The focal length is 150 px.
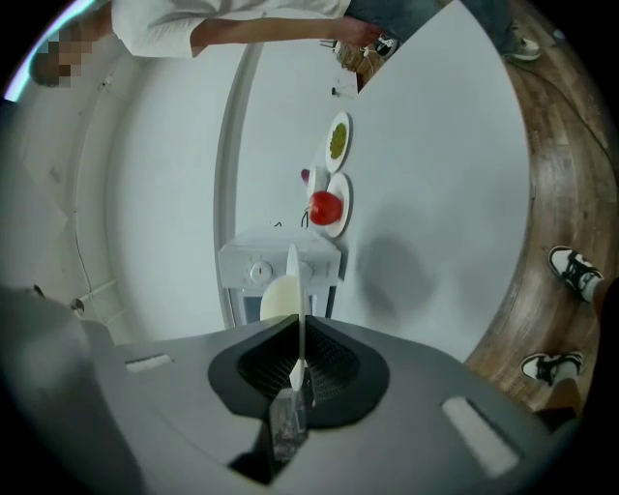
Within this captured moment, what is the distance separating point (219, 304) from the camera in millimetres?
1314

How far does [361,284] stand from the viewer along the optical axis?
244 millimetres

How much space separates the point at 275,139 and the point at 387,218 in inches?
58.56

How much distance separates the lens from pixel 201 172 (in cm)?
103.4

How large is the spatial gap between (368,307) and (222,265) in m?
0.27

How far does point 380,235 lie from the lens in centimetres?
19.8

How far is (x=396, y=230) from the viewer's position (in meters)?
0.17

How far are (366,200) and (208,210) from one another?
132.9 cm

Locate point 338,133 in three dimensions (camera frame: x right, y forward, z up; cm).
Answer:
(7.8, 31.0, 28.1)

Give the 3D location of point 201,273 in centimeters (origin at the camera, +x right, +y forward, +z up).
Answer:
(-101.4, 121.9, -26.5)

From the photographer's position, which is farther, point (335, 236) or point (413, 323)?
point (335, 236)

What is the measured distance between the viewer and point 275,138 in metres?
1.21

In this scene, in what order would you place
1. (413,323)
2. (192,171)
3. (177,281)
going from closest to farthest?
(413,323) → (192,171) → (177,281)

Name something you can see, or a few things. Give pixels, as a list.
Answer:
- plate (293, 281)

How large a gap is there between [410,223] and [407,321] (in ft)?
0.37

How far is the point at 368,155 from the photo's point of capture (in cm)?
21.8

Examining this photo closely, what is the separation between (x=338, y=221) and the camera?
1.099 ft

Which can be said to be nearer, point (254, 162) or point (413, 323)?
point (413, 323)
